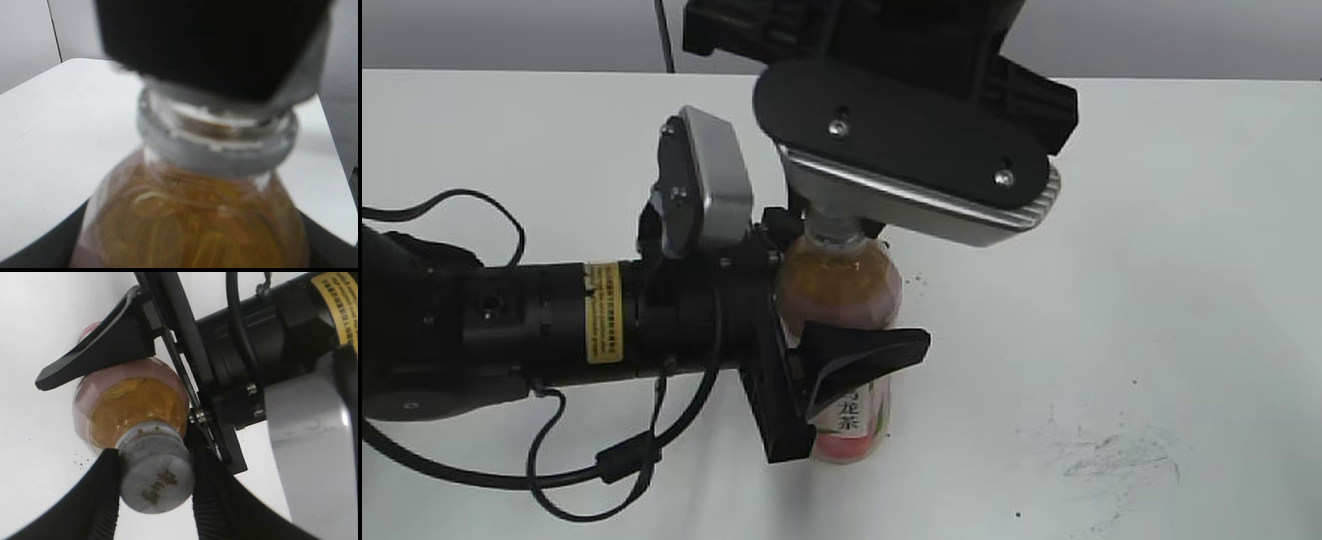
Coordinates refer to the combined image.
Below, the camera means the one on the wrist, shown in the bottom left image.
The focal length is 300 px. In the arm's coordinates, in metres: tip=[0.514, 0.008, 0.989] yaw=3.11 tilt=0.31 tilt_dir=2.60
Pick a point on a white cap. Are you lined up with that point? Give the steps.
White cap: at (158, 480)
Where the gripper would land: (157, 473)
Error right in the picture: about -0.002 m
Error up in the picture: about 0.005 m, after correcting for the viewing angle (in raw pixels, the point is below the landing spot)
Picture right, in the arm's axes = (cos(yaw), sin(yaw)) = (cos(3.11), sin(3.11)) = (-1.000, 0.032)
Picture up, in the arm's axes = (-sin(yaw), cos(yaw)) = (-0.032, -1.000)
Move = error right * picture right + error up * picture up = -0.002 * (-1.000, 0.032) + 0.005 * (-0.032, -1.000) = (0.002, -0.005) m
New position = tip + move = (0.514, 0.008) + (0.002, -0.005) = (0.516, 0.003) m
Distance to move = sqrt(0.002^2 + (-0.005)^2) = 0.005 m
Lined up (within 0.02 m)? 0.005 < 0.02, so yes
